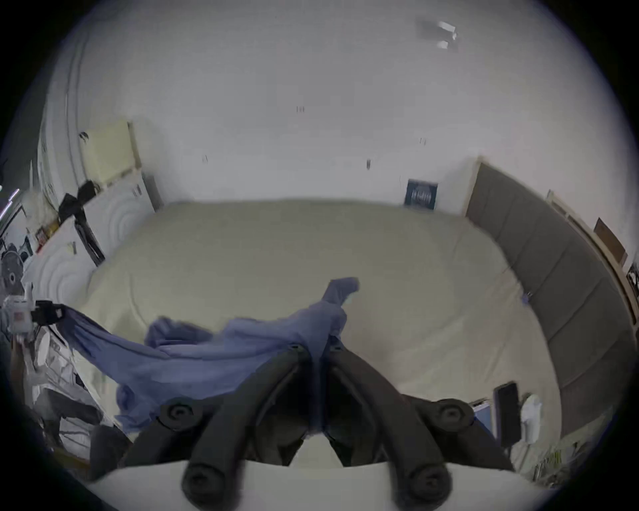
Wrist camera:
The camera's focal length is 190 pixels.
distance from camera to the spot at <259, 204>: 95.9 cm
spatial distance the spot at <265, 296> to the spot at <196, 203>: 102.8 cm
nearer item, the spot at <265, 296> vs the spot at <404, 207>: the spot at <265, 296>
